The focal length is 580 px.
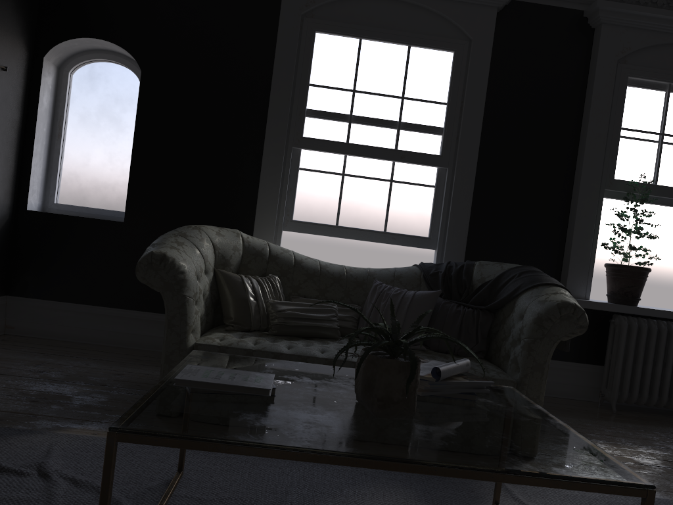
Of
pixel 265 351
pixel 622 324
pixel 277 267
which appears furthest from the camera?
pixel 622 324

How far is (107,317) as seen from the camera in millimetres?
5060

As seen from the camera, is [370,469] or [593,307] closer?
[370,469]

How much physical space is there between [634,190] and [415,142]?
1.93 meters

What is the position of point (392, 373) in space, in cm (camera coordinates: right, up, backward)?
(18, -35, -185)

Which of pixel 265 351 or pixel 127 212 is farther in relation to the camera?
pixel 127 212

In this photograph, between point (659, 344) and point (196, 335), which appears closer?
point (196, 335)

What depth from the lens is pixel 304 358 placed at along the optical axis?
3.53 meters

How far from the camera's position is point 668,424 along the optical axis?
4.76 metres

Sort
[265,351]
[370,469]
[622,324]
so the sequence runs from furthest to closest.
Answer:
[622,324] > [265,351] > [370,469]

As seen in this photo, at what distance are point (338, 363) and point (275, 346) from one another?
0.40m

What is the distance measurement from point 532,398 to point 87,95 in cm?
457

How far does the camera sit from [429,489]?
2.77 metres

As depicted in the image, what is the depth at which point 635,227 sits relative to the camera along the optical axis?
5.12m

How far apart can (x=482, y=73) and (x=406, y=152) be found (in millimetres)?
946

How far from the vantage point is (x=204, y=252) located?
155 inches

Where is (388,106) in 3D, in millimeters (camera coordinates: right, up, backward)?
(447, 1369, -5053)

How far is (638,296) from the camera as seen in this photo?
5.02 meters

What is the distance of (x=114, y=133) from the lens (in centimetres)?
536

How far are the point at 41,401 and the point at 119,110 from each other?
2989 millimetres

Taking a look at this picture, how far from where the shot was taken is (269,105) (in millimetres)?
4949

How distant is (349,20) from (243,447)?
4.36m

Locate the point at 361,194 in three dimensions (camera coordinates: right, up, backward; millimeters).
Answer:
(222, 608, -5123)
